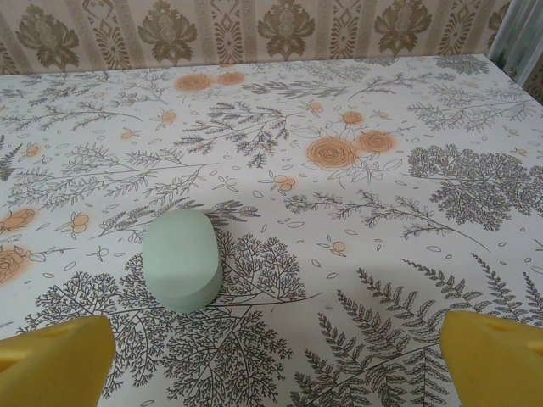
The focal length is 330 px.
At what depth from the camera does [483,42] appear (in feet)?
1.381

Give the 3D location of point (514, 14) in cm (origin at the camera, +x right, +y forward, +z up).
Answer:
(28.7, 39.1, 22.5)

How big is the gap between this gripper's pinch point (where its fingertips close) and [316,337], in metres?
0.087

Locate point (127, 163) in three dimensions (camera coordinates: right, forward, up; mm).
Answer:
(-119, 268, 32)

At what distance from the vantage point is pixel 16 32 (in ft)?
1.260

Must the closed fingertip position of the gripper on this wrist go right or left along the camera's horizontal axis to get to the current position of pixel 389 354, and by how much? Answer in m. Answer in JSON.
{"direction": "right", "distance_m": 0.056}

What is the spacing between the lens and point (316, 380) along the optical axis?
0.513 feet

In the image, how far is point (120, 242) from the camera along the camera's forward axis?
213mm

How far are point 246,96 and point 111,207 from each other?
0.572 ft

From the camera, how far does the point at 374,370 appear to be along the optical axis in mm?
159

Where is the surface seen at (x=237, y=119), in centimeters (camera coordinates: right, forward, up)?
(-3.4, 30.8, 7.8)

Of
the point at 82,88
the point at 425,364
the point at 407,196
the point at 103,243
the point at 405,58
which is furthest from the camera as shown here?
the point at 405,58

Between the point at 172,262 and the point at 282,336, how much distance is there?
0.226ft

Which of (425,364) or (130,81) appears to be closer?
(425,364)

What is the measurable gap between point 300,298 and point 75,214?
0.168 m

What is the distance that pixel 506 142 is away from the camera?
0.277m

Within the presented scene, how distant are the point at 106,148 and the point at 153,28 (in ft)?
0.633

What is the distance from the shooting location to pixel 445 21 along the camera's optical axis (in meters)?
0.401

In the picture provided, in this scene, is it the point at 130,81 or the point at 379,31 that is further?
the point at 379,31

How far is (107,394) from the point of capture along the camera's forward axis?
0.154 meters

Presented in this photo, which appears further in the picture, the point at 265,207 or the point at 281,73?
the point at 281,73

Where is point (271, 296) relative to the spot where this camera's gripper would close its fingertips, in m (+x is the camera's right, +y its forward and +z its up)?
(-0.002, 0.093, -0.017)

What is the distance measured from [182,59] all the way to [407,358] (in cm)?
40.7

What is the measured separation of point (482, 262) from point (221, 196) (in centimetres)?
17.5

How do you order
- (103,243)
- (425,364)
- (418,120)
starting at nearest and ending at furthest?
(425,364), (103,243), (418,120)

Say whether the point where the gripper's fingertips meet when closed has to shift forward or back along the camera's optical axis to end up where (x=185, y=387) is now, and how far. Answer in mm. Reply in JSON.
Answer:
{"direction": "forward", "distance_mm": 62}

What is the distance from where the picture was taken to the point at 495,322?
0.265 ft
